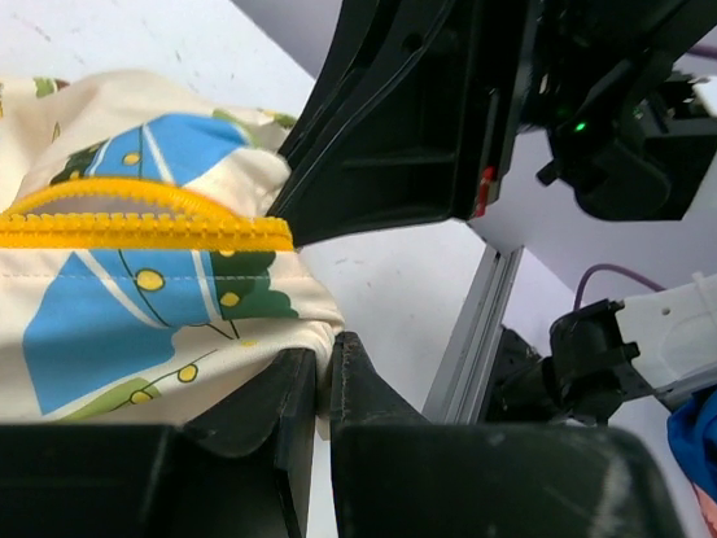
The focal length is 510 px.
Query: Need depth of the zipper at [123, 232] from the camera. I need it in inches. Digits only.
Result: 4.9
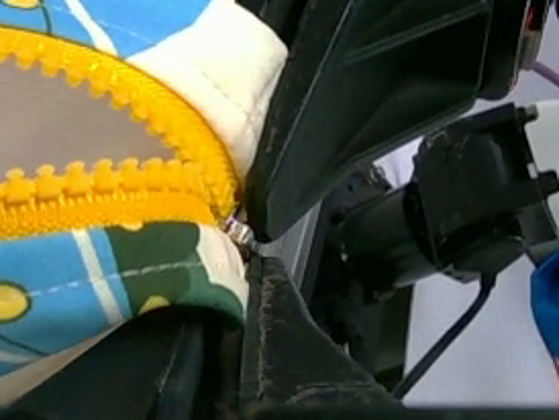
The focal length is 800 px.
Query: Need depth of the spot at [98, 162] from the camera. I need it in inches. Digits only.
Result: 4.6
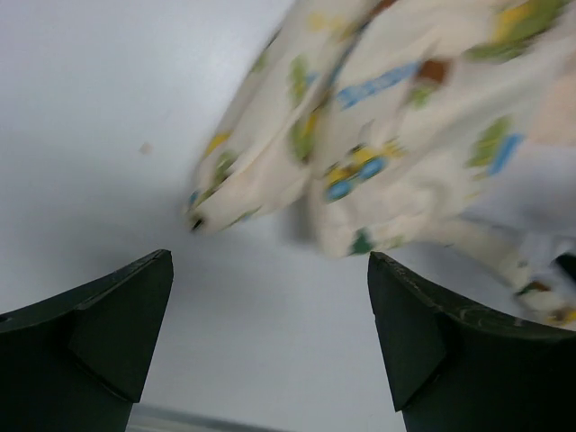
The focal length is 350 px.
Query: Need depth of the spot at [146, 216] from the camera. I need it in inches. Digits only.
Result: 10.8
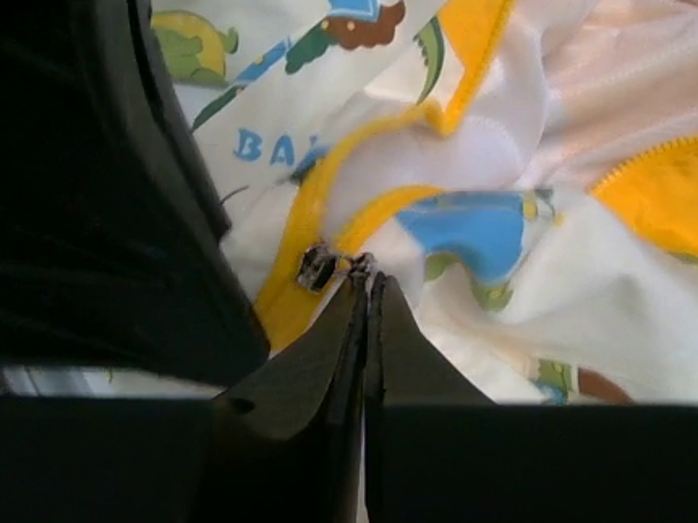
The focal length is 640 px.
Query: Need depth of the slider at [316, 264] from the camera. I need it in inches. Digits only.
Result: 5.8
